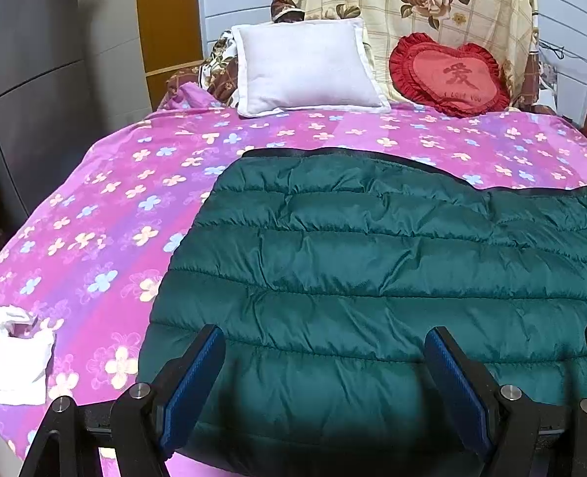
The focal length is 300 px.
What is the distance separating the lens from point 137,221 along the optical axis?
1.338ft

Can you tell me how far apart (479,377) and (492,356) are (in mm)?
66

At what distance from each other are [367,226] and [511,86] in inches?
43.87

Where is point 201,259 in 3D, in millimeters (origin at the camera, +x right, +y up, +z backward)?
(-62, -14, -196)

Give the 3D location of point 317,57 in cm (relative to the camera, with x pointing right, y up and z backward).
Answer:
(5.8, 52.7, -76.7)

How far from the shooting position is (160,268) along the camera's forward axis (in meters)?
0.323

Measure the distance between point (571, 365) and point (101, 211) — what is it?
2.000 ft

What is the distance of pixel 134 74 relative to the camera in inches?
49.23

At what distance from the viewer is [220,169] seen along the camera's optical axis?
51.0cm

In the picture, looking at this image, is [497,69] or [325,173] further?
[497,69]

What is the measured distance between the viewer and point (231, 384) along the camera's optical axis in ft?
0.441

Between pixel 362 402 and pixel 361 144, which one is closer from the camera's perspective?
pixel 362 402

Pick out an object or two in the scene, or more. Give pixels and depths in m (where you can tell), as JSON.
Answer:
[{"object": "grey fridge", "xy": [28, 61]}, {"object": "white pillow", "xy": [306, 66], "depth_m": 0.761}, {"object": "dark green puffy jacket", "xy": [408, 308], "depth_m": 0.147}, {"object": "crumpled white bag", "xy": [16, 361]}, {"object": "red heart pillow", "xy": [449, 73], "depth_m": 0.849}]

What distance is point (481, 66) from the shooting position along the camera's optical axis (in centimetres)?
84.1

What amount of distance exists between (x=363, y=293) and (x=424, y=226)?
6.3 centimetres

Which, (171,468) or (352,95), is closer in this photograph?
(171,468)

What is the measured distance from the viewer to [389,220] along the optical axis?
0.188 m

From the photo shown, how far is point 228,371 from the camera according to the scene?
13.9cm
